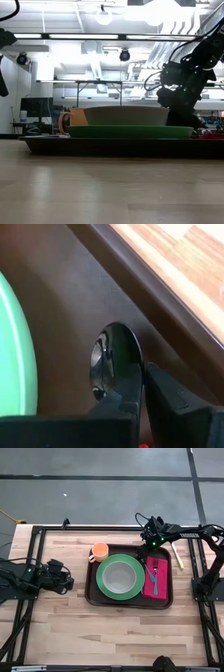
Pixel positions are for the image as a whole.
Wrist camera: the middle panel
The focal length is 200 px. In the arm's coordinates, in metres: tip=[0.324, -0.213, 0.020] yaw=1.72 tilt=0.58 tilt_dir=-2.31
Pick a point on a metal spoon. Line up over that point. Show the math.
Metal spoon: pixel (113, 358)
Where the gripper would land: (152, 367)
Error right in the image ≈ -0.019 m
Error up in the image ≈ 0.006 m
Image right, in the arm's axes = (cos(yaw), sin(yaw)) = (cos(1.72), sin(1.72)) = (-0.149, 0.989)
Image up, in the arm's axes = (-sin(yaw), cos(yaw)) = (-0.989, -0.149)
Move = error right × image right + error up × image up = -0.019 × (-0.149, 0.989) + 0.006 × (-0.989, -0.149) = (-0.003, -0.020) m
Target = tip + move = (0.324, -0.213) + (-0.003, -0.020) = (0.321, -0.233) m
Distance to move = √((-0.003)² + (-0.020)²) = 0.02022 m
Lined up already (within 0.02 m)? 0.02022 ≥ 0.02, so no
